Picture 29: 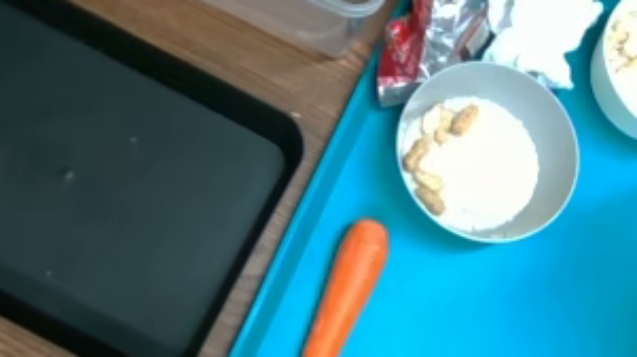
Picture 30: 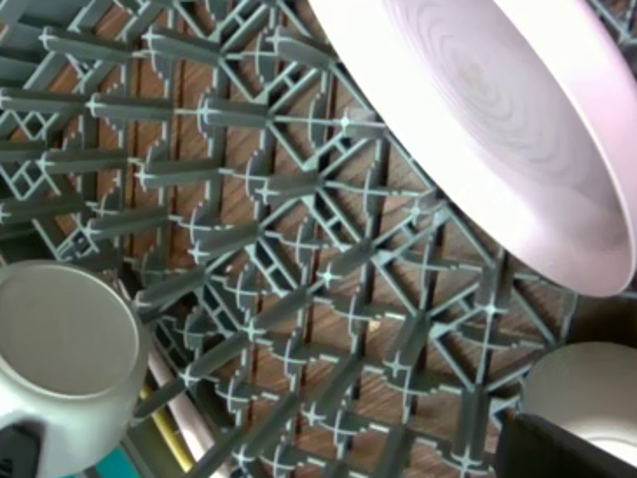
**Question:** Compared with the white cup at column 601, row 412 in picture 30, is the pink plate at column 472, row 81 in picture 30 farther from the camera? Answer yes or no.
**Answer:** yes

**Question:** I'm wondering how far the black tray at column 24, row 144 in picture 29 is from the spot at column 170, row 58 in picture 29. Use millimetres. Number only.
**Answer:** 110

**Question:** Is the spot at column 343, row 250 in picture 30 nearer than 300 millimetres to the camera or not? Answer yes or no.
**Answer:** no

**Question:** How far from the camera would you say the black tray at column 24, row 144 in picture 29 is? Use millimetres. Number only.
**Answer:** 454

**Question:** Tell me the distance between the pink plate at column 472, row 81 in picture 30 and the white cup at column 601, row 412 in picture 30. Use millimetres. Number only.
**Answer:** 157

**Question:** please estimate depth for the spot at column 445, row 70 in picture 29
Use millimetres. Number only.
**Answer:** 442

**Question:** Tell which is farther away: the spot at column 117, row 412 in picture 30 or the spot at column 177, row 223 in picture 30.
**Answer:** spot at column 177, row 223 in picture 30

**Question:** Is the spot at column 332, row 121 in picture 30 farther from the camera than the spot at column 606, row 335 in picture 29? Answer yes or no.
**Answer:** no

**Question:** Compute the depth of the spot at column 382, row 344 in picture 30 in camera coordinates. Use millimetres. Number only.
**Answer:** 368

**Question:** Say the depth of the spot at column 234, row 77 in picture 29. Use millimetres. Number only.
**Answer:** 480

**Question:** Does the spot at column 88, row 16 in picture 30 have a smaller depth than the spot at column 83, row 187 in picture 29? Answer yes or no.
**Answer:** yes

